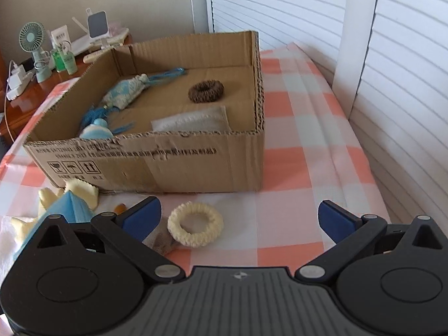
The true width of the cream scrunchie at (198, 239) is 1.7 in.
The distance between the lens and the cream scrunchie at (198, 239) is 7.2 in.
